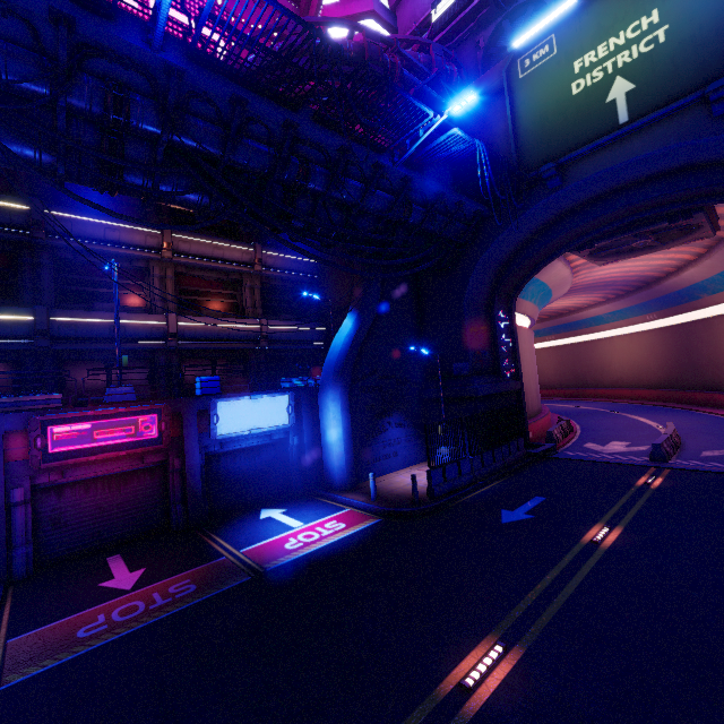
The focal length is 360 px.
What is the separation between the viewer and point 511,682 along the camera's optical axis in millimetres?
5598

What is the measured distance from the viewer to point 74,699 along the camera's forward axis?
19.8 ft

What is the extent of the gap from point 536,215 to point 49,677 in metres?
21.2

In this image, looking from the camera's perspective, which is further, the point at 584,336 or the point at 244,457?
the point at 584,336

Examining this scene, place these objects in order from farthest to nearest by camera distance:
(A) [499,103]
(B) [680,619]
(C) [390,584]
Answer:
(A) [499,103], (C) [390,584], (B) [680,619]

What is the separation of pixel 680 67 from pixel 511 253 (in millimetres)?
8571

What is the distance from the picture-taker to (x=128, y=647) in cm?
720

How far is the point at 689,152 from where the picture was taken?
12805 millimetres

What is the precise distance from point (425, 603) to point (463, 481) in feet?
25.5

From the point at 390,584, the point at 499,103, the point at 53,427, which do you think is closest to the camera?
the point at 390,584

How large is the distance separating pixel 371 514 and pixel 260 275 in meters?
16.3

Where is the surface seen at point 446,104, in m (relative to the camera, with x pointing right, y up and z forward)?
(4.07, 12.43, 17.48)

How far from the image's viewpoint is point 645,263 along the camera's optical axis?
91.4 ft

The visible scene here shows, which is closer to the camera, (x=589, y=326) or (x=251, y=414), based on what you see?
(x=251, y=414)

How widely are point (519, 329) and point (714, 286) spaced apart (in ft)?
57.5

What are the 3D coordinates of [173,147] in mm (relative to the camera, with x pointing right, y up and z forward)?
(-5162, 5876, 9922)

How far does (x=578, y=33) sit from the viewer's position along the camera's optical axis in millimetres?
13914

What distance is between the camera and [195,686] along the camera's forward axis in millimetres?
6086

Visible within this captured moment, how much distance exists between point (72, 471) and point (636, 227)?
84.0 ft

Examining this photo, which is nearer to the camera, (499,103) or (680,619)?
(680,619)

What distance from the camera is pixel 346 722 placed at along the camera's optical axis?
204 inches

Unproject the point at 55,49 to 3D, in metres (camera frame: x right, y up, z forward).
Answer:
(-6.44, 6.58, 7.62)

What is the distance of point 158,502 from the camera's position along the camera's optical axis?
44.5 feet
